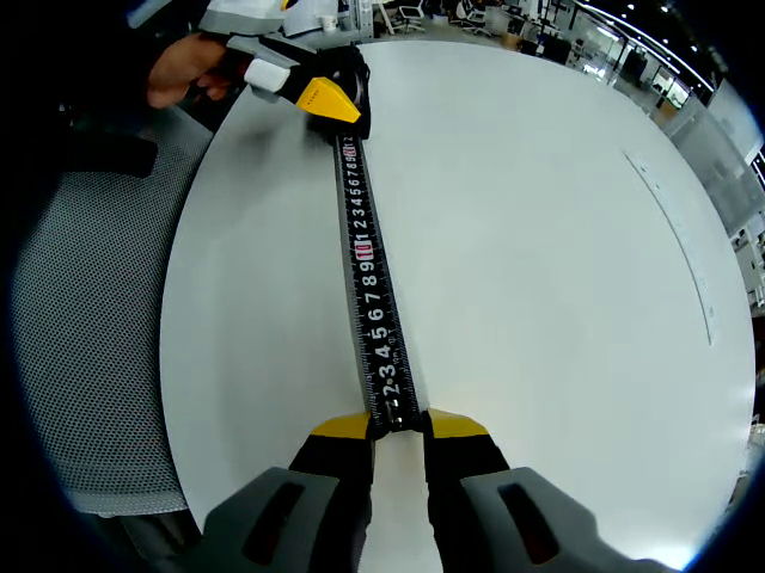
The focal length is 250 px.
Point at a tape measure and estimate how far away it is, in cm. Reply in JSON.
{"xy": [380, 351], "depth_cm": 12.2}
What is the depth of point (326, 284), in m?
0.15
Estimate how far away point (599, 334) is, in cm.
13.5
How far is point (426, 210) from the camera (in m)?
0.17
